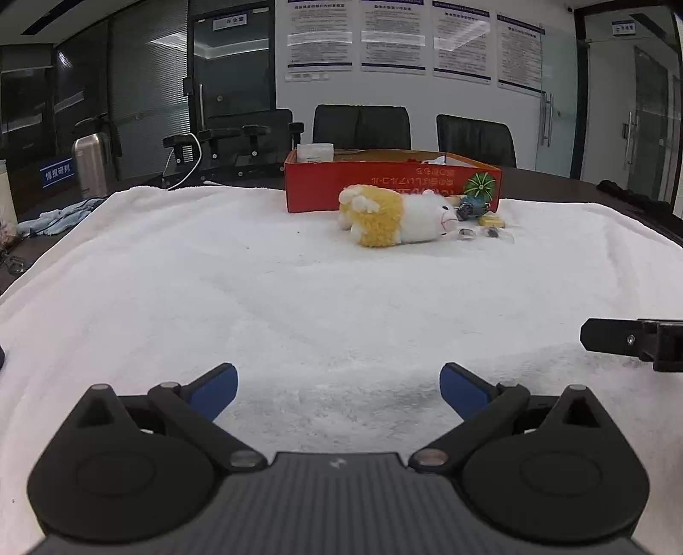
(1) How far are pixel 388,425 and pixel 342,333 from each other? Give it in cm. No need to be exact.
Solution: 8 cm
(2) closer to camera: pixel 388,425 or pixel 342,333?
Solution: pixel 388,425
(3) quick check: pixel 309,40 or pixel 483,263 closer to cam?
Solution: pixel 483,263
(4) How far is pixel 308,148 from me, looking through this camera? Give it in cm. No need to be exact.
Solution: 53 cm
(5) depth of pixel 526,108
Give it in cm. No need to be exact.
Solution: 242 cm
